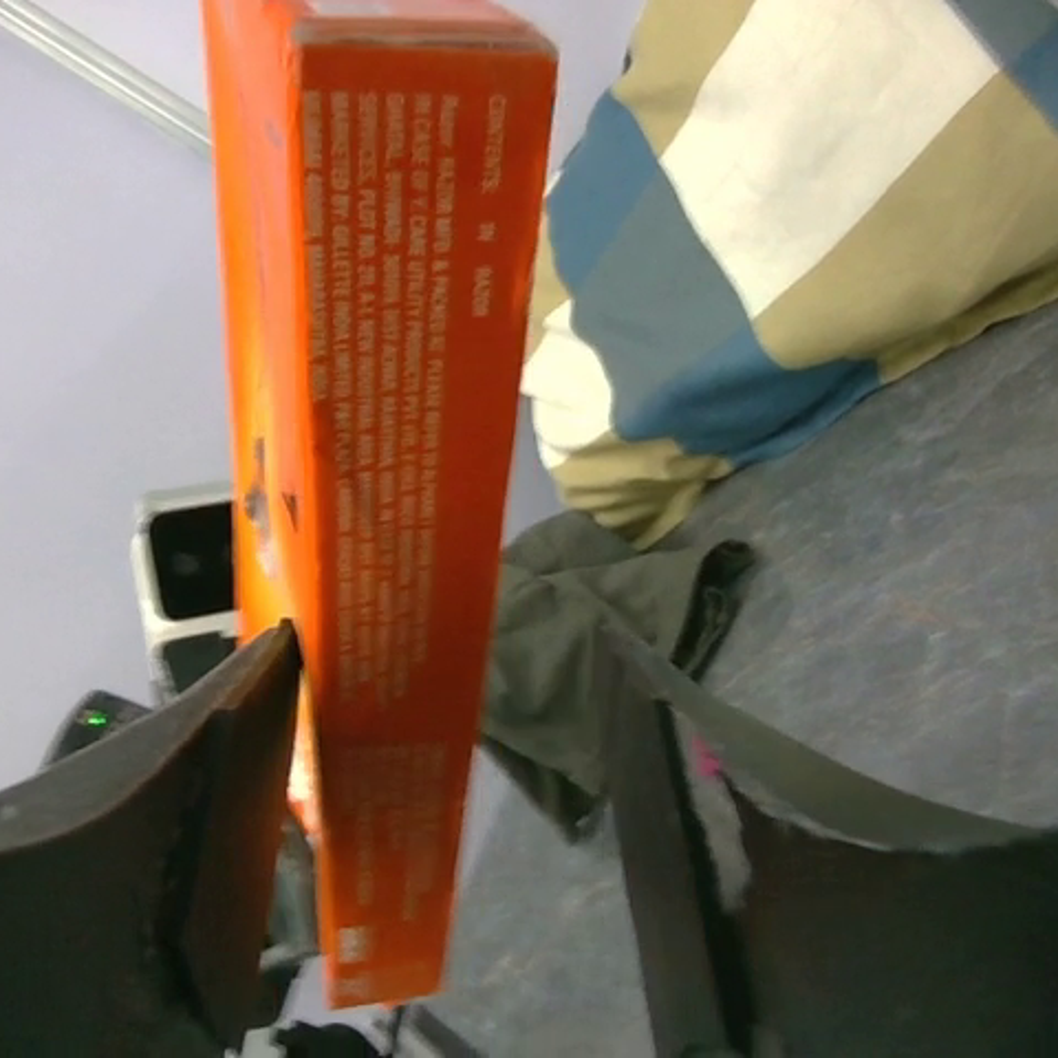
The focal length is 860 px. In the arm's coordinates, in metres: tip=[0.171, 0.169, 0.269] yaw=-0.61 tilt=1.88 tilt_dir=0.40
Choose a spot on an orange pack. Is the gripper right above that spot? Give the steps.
Orange pack: pixel (382, 126)
Spot straight below the gripper: right of the image
Error right in the image ≈ 0.059 m (measured in the arm's xy plane; from this camera angle, the point appears left of the landing spot)
Error up in the image ≈ -0.061 m
Image right, in the arm's axes = (cos(yaw), sin(yaw)) = (cos(-0.61), sin(-0.61)) = (0.820, -0.573)
Image up, in the arm's axes = (-sin(yaw), cos(yaw)) = (0.573, 0.820)
Move = error right * image right + error up * image up = 0.059 * (0.820, -0.573) + (-0.061) * (0.573, 0.820) = (0.013, -0.084) m
New position = tip + move = (0.171, 0.169) + (0.013, -0.084) = (0.184, 0.085) m
Distance to move = sqrt(0.013^2 + (-0.084)^2) = 0.085 m
Lined up (within 0.02 m)? 0.085 >= 0.02, so no
